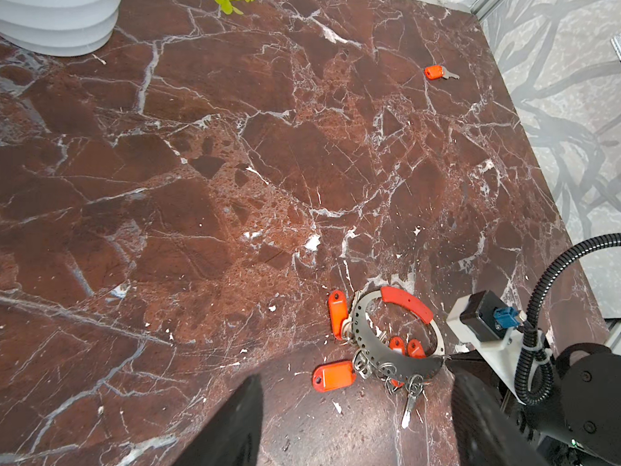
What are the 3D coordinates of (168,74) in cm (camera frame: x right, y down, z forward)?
(-14.3, -15.3, 33.4)

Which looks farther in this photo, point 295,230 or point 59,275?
point 295,230

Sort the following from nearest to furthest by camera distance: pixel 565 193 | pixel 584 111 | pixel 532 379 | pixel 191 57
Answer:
pixel 532 379, pixel 191 57, pixel 584 111, pixel 565 193

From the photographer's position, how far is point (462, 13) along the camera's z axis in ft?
1.994

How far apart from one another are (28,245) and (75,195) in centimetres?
4.5

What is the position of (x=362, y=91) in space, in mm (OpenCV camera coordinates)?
(78, -194, 435)

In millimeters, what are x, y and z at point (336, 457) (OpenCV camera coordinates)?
(28, 202, 304)

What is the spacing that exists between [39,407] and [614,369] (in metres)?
0.382

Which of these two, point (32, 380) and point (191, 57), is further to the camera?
point (191, 57)

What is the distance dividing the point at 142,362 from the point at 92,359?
3.2 centimetres

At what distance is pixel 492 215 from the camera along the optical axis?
48.3cm

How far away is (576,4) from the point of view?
0.512 metres

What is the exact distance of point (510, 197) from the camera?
1.694ft

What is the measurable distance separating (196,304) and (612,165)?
0.763m

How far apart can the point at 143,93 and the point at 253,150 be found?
110mm

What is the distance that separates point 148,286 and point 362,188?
247 millimetres

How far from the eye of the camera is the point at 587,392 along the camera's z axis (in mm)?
177

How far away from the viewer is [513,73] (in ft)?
2.108

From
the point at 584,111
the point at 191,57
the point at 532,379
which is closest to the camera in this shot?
the point at 532,379

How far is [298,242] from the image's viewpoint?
34.2cm

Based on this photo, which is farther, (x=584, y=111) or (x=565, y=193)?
(x=565, y=193)

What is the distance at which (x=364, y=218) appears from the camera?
1.252 ft

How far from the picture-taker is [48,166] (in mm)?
281
